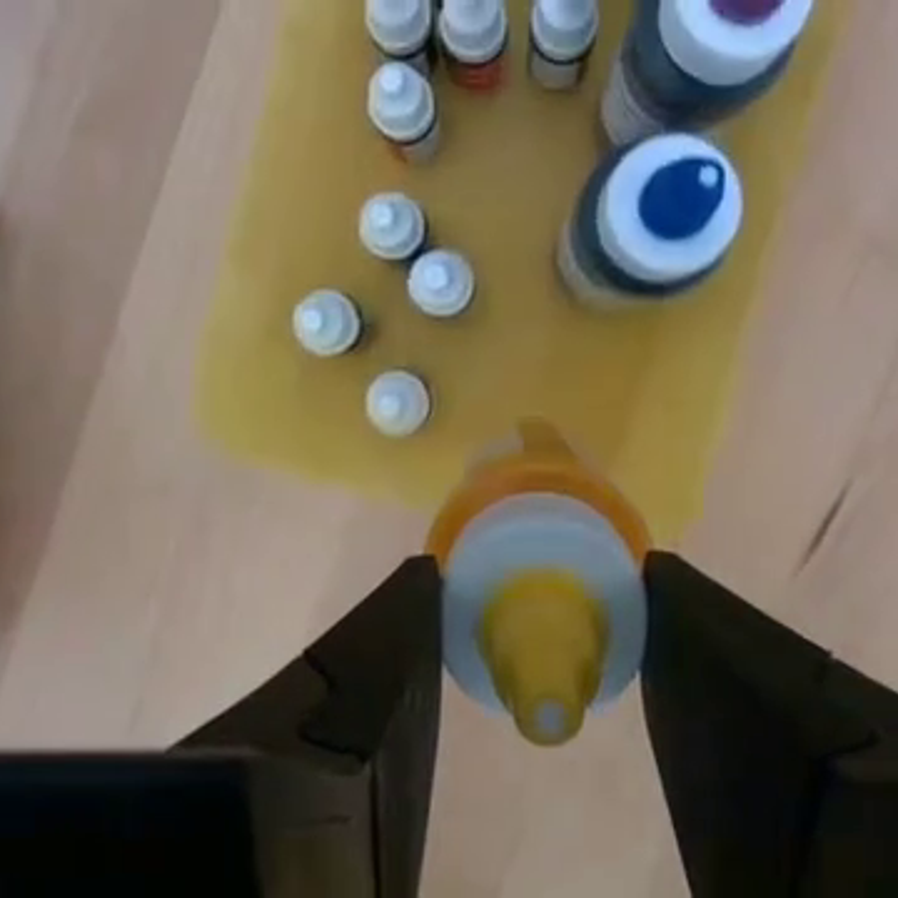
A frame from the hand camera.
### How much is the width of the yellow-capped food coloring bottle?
35 millimeters.

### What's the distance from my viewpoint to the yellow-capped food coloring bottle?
93 millimeters.

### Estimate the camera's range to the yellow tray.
261 millimeters.

